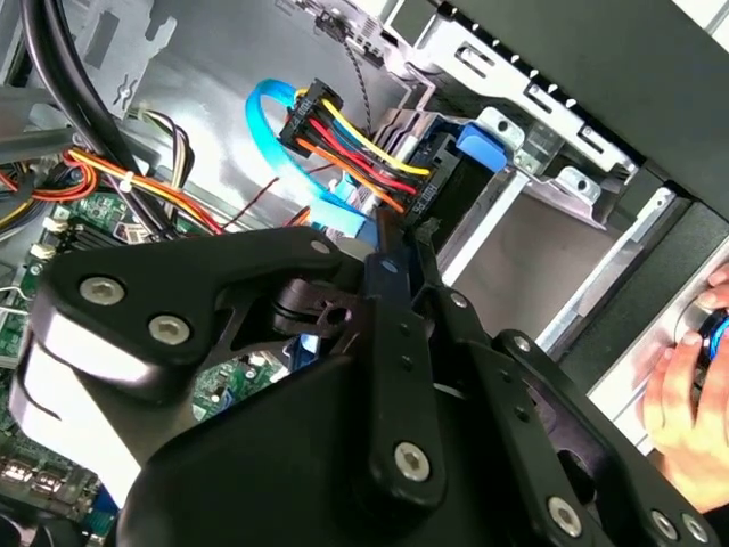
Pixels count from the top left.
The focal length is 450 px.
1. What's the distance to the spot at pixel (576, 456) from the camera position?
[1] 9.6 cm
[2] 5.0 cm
1
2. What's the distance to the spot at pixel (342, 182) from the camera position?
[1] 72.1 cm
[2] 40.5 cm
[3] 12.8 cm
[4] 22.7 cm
4
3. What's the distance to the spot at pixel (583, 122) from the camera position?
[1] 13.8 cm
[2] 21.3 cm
1
